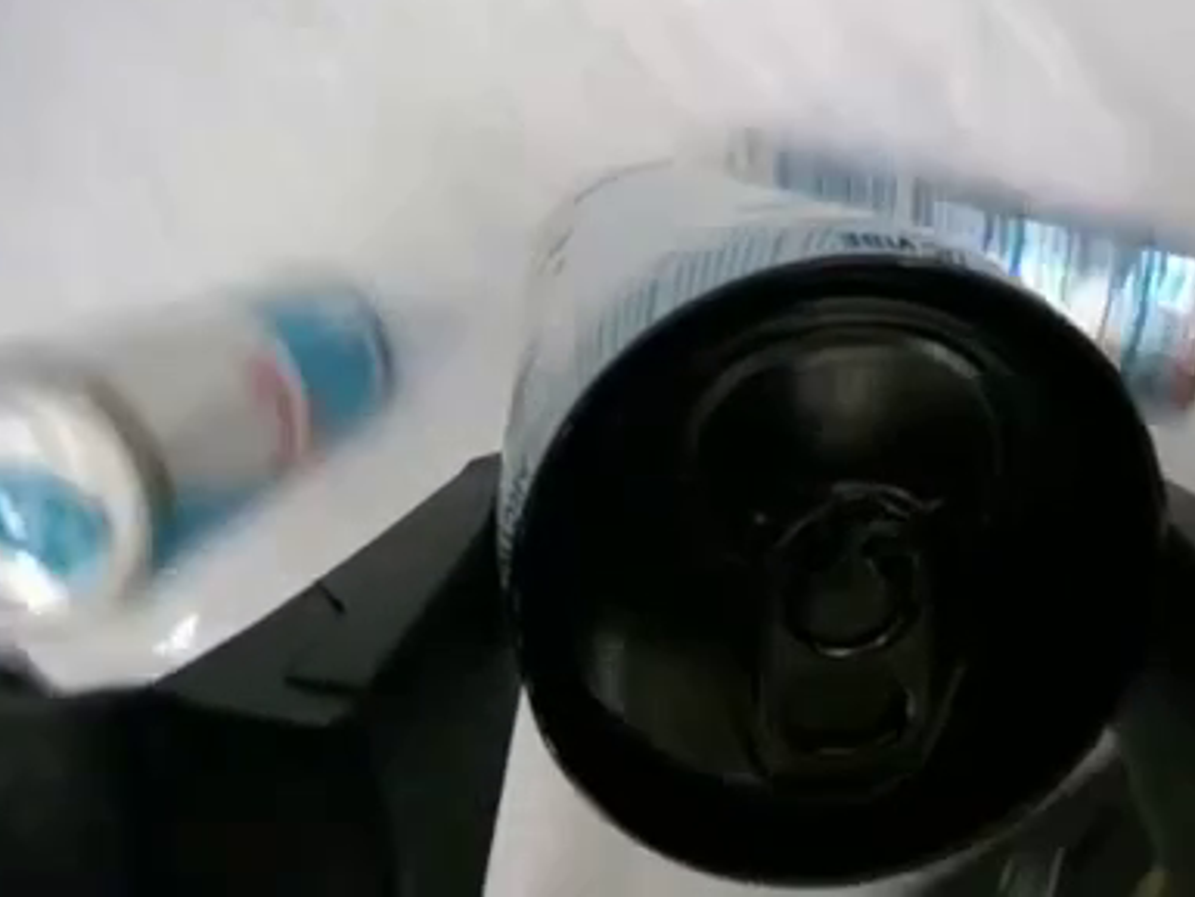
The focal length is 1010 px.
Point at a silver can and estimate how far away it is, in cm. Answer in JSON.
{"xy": [72, 457], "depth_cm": 18.2}
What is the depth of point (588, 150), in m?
0.303
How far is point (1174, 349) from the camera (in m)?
0.310
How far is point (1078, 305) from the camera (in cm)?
30.7
